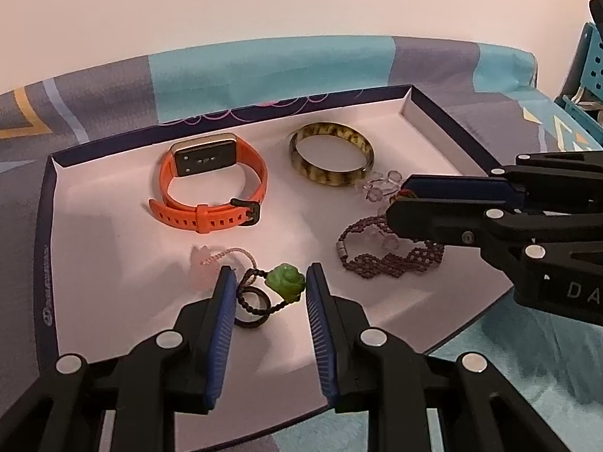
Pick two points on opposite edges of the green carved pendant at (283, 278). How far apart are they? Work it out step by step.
Real size: about 1.4 cm
Endpoints: (272, 269), (301, 293)
Size in the image = sqrt((301 - 272)^2 + (293 - 269)^2) = 38 px
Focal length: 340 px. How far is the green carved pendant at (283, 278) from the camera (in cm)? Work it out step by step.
Depth = focal length * real size / size in the image = 340 * 1.4 / 38 = 12.5 cm
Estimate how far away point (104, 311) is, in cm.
15.1
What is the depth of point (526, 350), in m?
0.140
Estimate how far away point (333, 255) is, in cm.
18.5
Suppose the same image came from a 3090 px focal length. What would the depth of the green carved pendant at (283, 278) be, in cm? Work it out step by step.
Depth = focal length * real size / size in the image = 3090 * 1.4 / 38 = 113.8 cm
